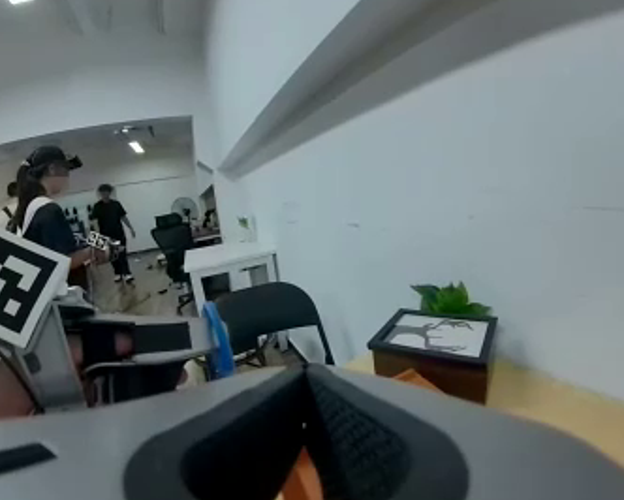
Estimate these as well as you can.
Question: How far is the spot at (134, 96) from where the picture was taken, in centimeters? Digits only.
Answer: 249.1

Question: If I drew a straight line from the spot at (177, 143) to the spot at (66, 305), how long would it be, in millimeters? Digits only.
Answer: 5364

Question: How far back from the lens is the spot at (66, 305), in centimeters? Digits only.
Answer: 14.5

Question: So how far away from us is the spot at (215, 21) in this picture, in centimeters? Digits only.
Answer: 185.9

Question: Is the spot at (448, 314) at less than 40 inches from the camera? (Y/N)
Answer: Y

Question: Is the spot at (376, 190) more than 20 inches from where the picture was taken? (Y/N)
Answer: Y

